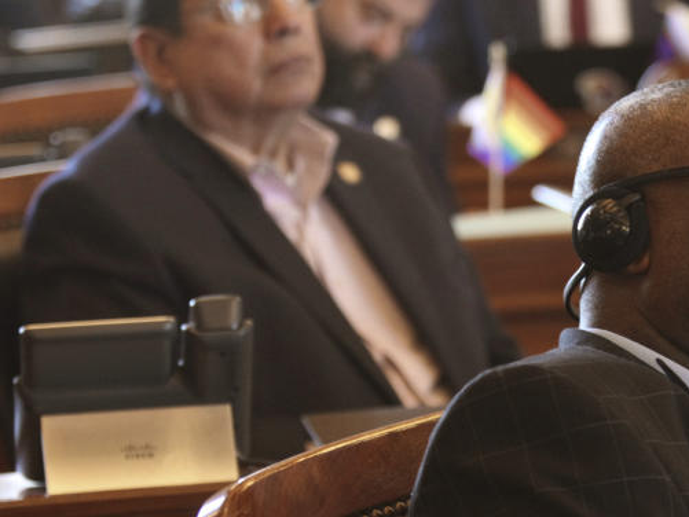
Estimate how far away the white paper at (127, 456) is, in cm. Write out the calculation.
Endpoints: (42, 456), (236, 442)
Physical size ≈ 18.1 cm
Size in the image = √((236 − 42)² + (456 − 442)²) = 195 px
Focal length ≈ 7630 px
Depth = focal length × physical size ÷ size in the image = 7630 × 18.1 ÷ 195 = 708.2 cm
